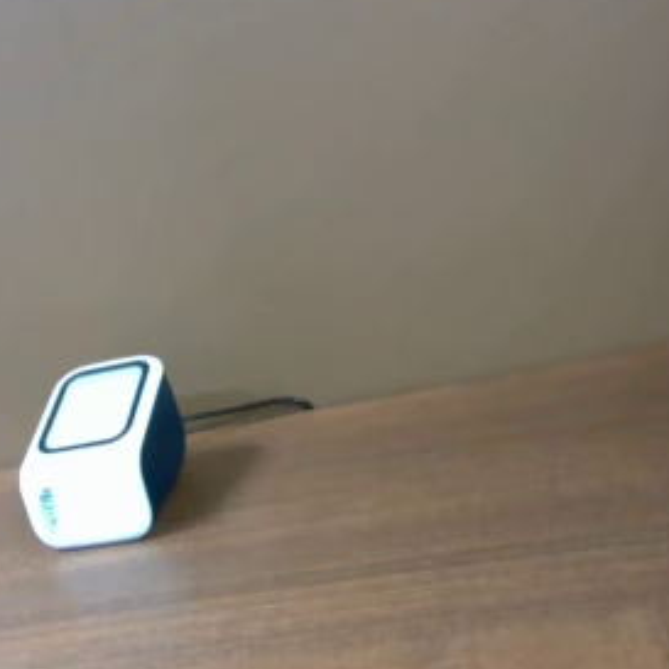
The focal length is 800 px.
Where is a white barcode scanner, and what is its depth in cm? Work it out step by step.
Pixel: (104, 457)
Edges: (24, 466), (186, 439)
Size in pixels = √((186 - 24)² + (466 - 439)²) = 164 px
Real size ≈ 11.5 cm
Distance from the camera = focal length × real size / size in pixels = 800 × 11.5 / 164 = 56.1 cm
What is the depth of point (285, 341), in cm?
62.6
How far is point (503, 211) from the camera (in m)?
0.565
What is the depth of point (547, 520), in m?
0.432
